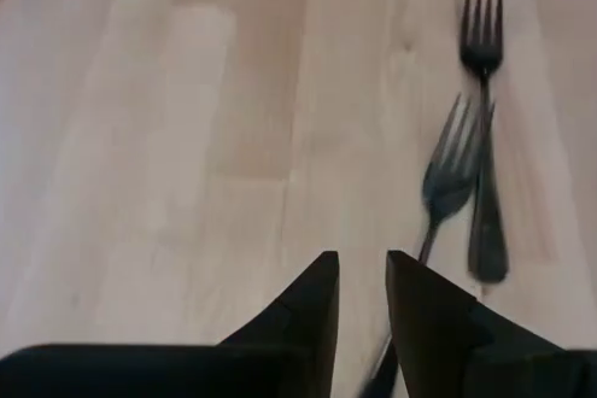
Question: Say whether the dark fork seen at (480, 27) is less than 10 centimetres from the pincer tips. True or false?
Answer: False.

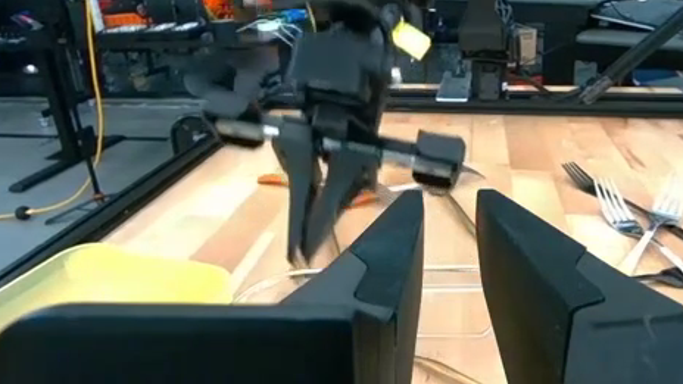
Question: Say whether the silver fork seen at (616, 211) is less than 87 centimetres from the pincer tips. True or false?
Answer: True.

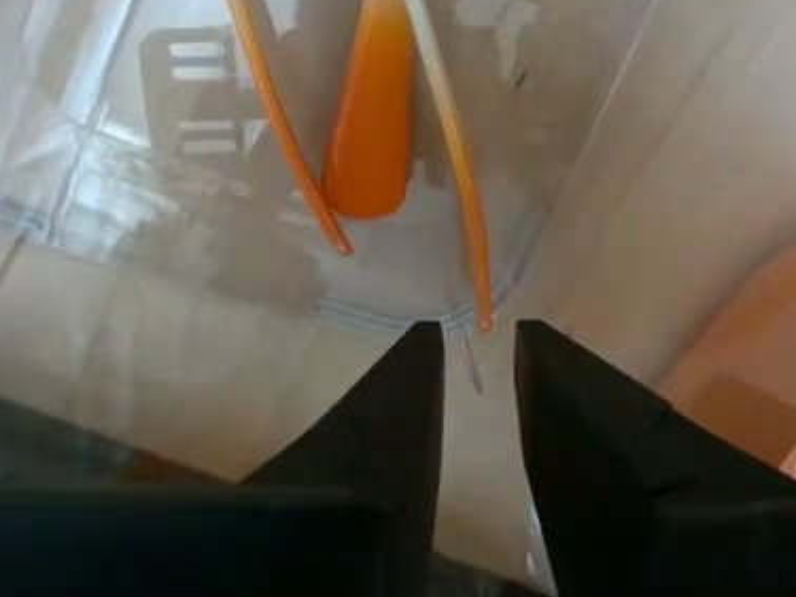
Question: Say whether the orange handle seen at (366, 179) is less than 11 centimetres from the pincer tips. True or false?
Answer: True.

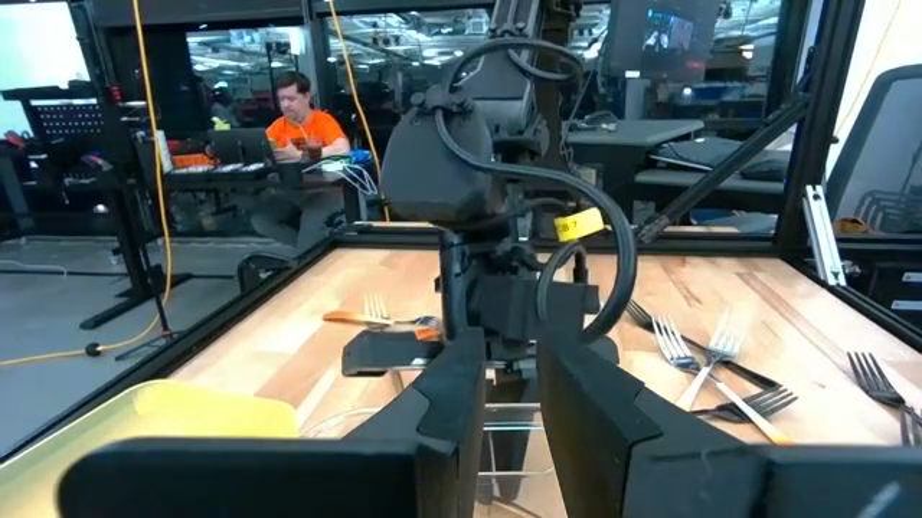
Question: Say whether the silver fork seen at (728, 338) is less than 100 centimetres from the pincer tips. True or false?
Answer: True.

